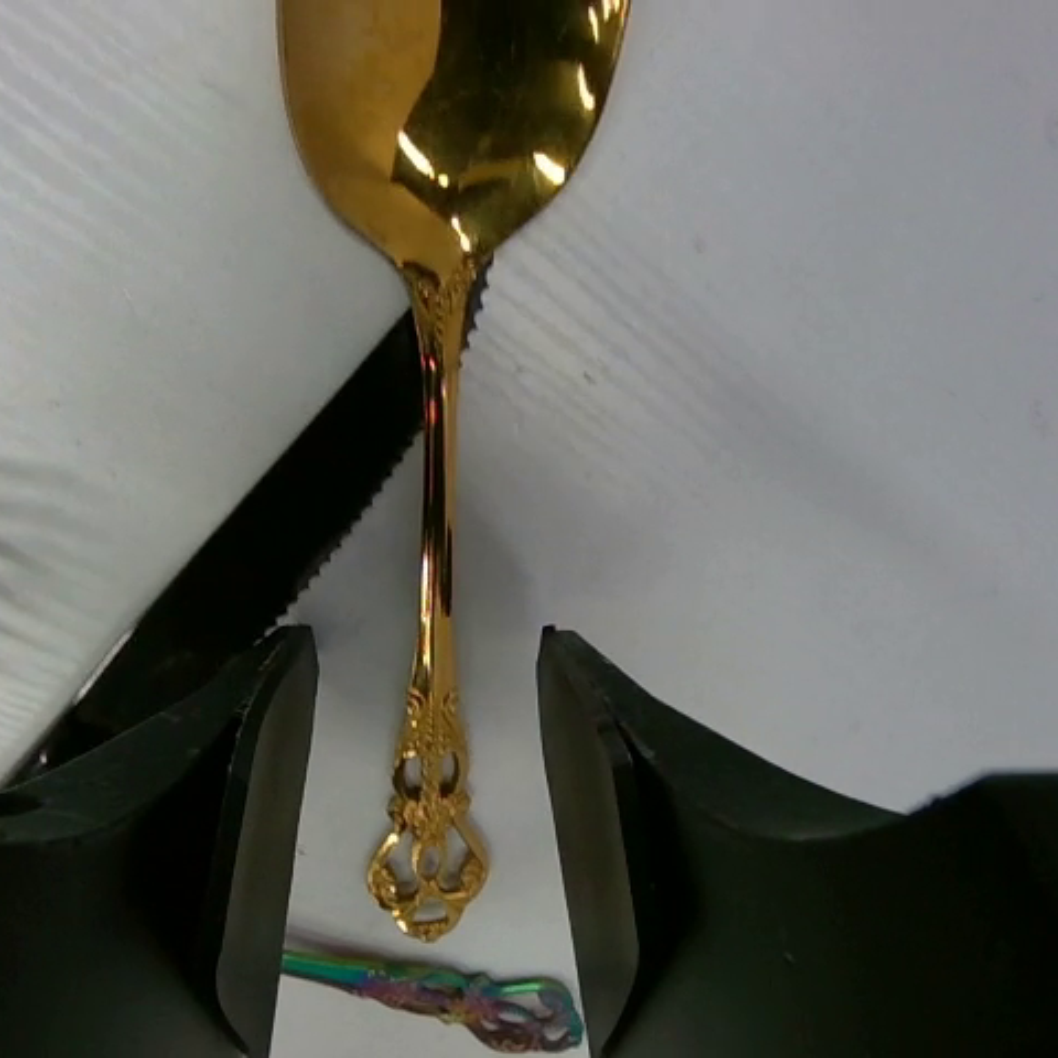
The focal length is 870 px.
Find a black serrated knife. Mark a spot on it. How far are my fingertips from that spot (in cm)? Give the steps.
Where the fingertips would meet: at (422, 647), depth ≈ 14.9 cm
Black serrated knife: at (254, 552), depth ≈ 14.2 cm
Forward = object depth - fingertip depth = 14.2 - 14.9 = -0.7 cm
Right of the fingertips ≈ -2.7 cm
Down from the fingertips ≈ -1.6 cm
Total distance = √(forward² + right² + down²) = √((-0.7)² + (-2.7)² + (-1.6)²) = 3.2 cm
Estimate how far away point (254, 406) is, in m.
0.13
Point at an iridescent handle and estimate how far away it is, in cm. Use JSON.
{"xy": [430, 1003], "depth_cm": 20.1}
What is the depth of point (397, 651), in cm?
15.6
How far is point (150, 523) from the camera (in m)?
0.14
